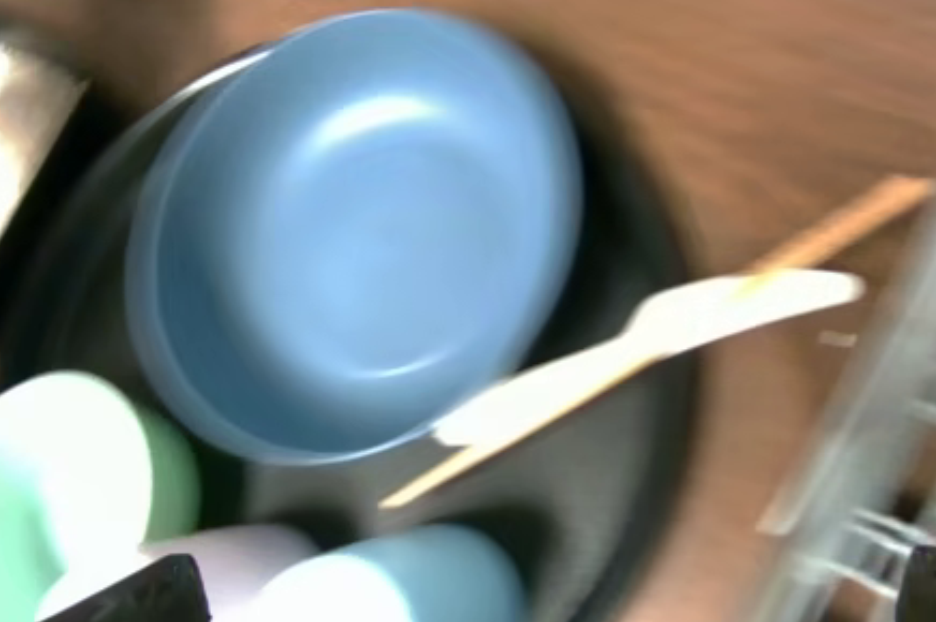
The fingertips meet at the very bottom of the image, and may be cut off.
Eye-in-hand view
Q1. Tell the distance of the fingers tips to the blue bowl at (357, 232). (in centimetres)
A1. Approx. 28 centimetres

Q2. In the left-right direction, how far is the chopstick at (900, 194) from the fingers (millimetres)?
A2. 145 millimetres right

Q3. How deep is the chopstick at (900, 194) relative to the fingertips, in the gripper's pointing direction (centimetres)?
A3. Approx. 22 centimetres

